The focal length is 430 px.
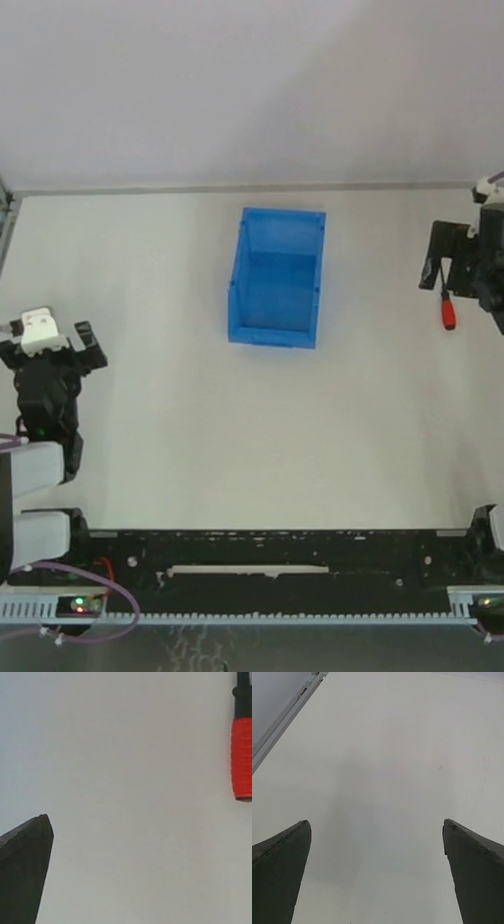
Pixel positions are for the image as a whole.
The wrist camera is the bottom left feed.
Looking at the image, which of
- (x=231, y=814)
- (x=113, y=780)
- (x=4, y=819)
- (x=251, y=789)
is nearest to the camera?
(x=251, y=789)

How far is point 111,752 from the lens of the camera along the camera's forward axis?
32.2 centimetres

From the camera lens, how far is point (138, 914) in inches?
12.63

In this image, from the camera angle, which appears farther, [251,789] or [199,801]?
[199,801]

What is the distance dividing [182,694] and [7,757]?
5.69 inches

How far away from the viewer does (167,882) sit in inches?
12.39

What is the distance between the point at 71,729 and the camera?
1.079ft

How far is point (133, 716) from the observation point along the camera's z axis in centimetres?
31.7

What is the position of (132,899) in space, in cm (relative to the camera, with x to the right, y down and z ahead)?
(0.6, 7.6, 32.2)

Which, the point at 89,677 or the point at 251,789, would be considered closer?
the point at 251,789

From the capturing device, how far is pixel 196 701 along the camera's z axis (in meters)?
0.305

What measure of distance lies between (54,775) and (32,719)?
47 mm

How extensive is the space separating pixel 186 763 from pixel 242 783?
0.157 ft

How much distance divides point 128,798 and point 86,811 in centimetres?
3.4

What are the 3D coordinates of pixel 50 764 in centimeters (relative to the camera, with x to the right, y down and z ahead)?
(-5.7, -2.6, 33.4)

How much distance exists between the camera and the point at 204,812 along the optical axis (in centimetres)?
30.7

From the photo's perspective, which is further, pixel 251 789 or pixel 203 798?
pixel 203 798

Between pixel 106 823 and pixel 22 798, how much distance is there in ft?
0.228

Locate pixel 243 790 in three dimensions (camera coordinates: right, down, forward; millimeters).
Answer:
(79, -5, 279)

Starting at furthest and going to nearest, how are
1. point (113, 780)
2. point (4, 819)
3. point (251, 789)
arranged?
point (4, 819)
point (113, 780)
point (251, 789)

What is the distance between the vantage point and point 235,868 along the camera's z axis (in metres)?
0.303

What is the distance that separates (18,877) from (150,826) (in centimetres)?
20.0

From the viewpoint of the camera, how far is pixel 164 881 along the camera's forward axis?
12.41 inches
